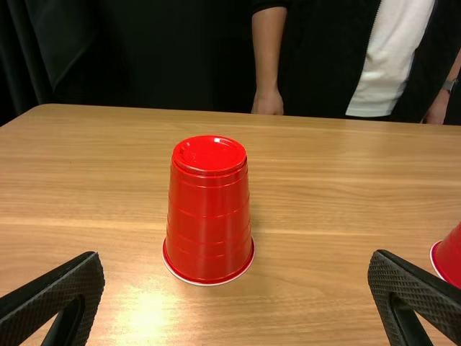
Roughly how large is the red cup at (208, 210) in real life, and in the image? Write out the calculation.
Real span ~ 13.6 cm
Edge pixels: (208, 135), (208, 285)
Span in the image = 285 - 135 = 150 px
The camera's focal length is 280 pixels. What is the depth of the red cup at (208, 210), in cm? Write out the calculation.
Distance = focal length * real span / span in the image = 280 * 13.6 / 150 = 25.4 cm
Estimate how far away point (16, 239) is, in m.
0.29
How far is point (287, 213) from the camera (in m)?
0.35
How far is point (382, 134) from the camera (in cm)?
56.8
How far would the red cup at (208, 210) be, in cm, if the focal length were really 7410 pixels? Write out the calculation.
Distance = focal length * real span / span in the image = 7410 * 13.6 / 150 = 671.8 cm
